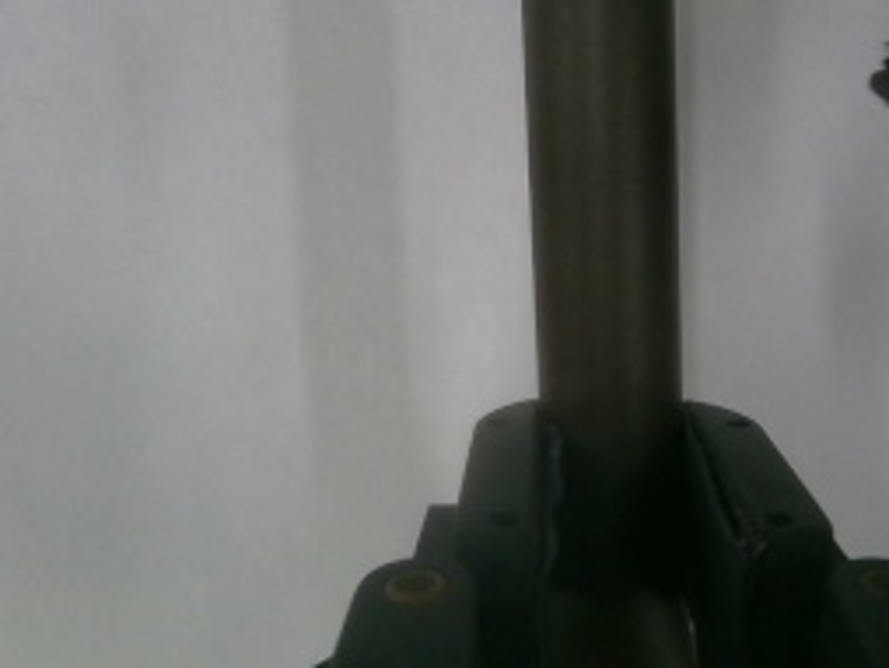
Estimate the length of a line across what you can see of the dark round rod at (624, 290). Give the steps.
Real size ≈ 1.5 cm
Opposite edges: (537, 292), (677, 289)
Apparent size = √((677 - 537)² + (292 - 289)²) = 140 px
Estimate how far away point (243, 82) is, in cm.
16.2
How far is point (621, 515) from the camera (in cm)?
8.0
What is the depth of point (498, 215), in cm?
16.8
